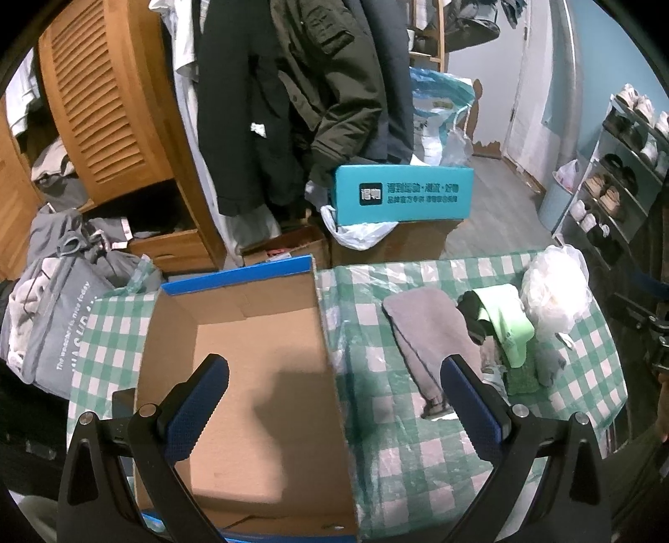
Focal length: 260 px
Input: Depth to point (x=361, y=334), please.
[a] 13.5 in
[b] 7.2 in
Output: a
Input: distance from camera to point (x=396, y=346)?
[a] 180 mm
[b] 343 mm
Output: b
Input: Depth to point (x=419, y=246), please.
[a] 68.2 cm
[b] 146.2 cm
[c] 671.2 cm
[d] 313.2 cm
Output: a
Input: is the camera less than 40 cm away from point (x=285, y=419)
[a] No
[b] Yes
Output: b
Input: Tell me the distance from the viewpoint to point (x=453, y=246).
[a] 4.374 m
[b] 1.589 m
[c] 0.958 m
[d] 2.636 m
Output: c
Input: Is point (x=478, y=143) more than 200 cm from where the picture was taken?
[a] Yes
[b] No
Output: b
